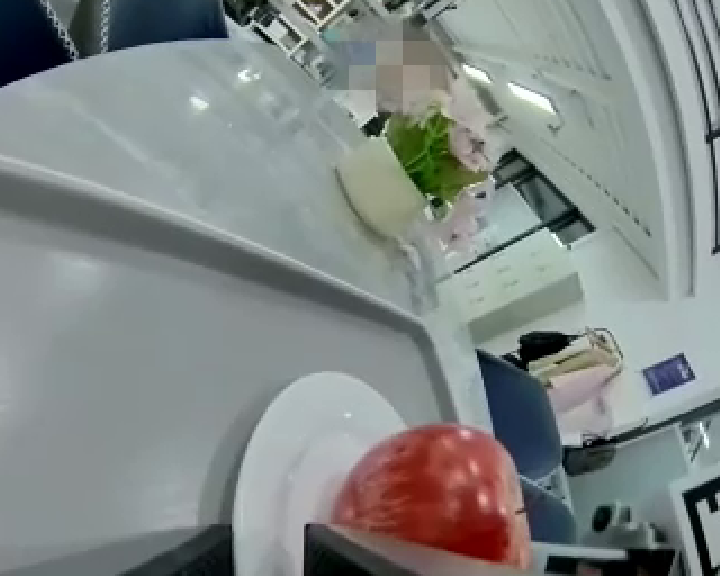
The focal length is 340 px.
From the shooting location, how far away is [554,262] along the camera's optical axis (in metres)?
3.991

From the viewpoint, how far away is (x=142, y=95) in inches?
8.74

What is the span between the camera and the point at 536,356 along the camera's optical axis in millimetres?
3263

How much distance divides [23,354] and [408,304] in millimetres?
424

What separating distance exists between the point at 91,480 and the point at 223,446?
0.175ft

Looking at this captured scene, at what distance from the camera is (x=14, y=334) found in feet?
0.228

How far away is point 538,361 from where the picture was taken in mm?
3165

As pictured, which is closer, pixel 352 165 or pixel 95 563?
pixel 95 563

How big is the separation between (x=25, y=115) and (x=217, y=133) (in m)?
0.167

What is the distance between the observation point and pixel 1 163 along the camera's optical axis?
0.080 m

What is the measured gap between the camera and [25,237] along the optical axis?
0.283ft

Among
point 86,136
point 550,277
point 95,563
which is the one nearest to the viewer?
point 95,563

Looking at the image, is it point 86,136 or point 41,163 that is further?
point 86,136

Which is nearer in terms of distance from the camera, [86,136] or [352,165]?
[86,136]

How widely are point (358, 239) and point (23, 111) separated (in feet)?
1.126

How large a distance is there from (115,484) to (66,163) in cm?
15.8

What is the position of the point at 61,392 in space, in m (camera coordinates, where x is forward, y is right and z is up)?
(0.074, -0.090, -0.029)

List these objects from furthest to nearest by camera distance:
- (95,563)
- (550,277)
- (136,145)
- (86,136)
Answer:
1. (550,277)
2. (136,145)
3. (86,136)
4. (95,563)

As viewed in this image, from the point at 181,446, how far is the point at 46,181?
0.113 m

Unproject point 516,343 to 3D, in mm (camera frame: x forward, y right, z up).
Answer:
(4017, 1862, -587)

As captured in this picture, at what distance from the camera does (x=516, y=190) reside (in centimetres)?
569.1

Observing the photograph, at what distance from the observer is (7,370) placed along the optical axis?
6.3cm

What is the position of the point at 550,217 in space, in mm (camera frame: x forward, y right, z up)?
(5195, 2876, 1129)
